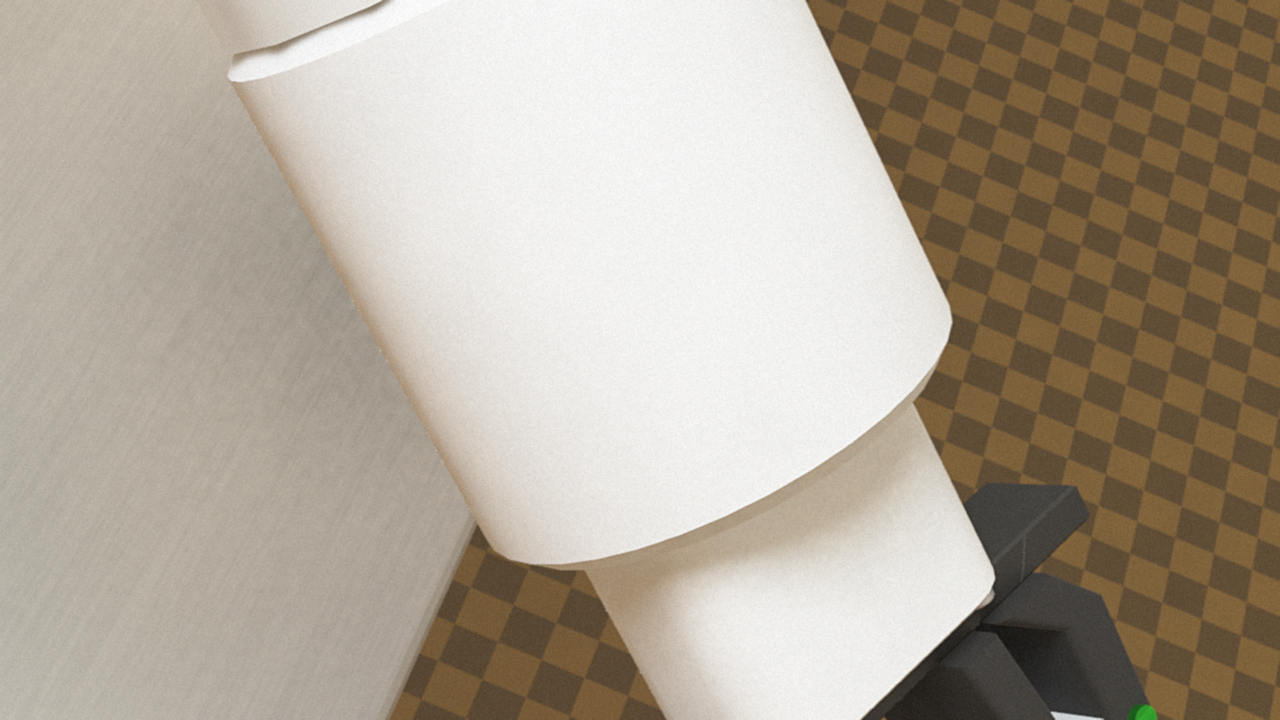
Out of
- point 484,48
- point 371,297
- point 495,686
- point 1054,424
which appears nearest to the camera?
point 484,48

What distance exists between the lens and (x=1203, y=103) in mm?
2046

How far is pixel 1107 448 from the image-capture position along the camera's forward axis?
1784 millimetres

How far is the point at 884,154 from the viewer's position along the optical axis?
1.911m

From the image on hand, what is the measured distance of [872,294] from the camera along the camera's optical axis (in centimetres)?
28.4

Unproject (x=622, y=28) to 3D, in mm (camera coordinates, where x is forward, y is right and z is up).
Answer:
(263, -2, 37)

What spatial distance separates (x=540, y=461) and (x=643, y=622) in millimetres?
34

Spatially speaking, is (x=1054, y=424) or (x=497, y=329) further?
(x=1054, y=424)

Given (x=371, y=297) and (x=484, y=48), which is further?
(x=371, y=297)

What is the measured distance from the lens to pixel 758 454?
27.7cm

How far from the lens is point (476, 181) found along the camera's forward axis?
0.873ft

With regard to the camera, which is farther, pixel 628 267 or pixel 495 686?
pixel 495 686

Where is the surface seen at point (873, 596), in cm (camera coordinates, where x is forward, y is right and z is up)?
(30.6, 3.0, -3.1)

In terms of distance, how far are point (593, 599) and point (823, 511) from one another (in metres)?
1.297

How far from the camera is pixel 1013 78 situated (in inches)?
78.90

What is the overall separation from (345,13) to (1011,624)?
5.09 inches

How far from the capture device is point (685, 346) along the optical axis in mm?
272

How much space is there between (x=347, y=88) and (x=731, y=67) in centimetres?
4.4

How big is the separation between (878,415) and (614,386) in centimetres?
3.3

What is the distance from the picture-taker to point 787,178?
27.5 centimetres

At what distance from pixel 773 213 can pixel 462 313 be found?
0.125 ft

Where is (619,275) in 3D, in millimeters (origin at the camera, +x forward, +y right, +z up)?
(269, -2, 10)

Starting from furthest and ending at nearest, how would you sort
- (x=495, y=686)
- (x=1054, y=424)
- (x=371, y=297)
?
1. (x=1054, y=424)
2. (x=495, y=686)
3. (x=371, y=297)
